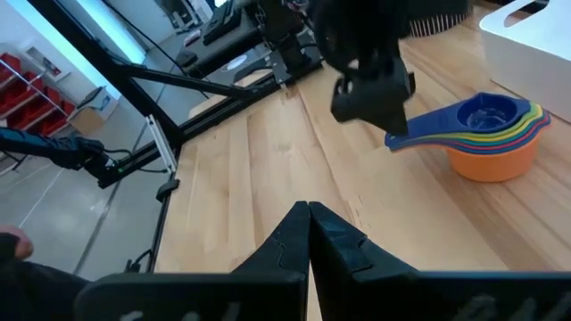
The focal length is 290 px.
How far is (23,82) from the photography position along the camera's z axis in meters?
3.98

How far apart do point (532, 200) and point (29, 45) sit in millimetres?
5544

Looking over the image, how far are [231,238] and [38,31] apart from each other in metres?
5.19

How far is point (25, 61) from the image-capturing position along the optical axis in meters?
4.03

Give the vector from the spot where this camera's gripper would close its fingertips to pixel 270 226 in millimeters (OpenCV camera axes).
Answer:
(-29, 74, 311)

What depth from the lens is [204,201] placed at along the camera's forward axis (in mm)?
539

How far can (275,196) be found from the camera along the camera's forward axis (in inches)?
18.02

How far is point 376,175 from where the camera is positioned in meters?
0.39

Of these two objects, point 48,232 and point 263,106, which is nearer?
point 263,106

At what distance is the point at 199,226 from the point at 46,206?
3681 millimetres

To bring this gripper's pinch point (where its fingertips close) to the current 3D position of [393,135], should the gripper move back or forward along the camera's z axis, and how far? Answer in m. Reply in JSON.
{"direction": "forward", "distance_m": 0.176}

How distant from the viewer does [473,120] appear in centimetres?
30.1

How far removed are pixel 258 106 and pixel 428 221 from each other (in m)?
0.48

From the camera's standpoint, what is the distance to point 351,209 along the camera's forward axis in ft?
1.23

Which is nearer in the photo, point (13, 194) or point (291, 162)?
point (291, 162)

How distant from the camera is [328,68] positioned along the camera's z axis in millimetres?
656

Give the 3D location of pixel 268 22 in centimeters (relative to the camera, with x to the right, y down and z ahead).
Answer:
(-3.1, -28.4, 58.5)

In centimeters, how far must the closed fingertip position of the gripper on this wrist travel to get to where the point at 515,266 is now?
25.1

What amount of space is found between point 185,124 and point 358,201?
1.792 feet

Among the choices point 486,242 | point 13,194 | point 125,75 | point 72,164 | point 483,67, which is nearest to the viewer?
point 486,242

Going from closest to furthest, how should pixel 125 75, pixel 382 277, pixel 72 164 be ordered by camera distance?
pixel 382 277, pixel 125 75, pixel 72 164

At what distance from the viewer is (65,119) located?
4295mm

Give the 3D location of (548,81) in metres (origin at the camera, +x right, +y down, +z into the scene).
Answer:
(0.285, -0.088, 0.309)

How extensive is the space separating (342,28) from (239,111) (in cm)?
52.1

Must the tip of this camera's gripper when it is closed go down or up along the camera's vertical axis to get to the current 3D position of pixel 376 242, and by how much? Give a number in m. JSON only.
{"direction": "down", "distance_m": 0.071}

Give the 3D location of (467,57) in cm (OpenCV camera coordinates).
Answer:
(29.6, -17.0, 46.4)

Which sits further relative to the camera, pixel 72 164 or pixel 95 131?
pixel 95 131
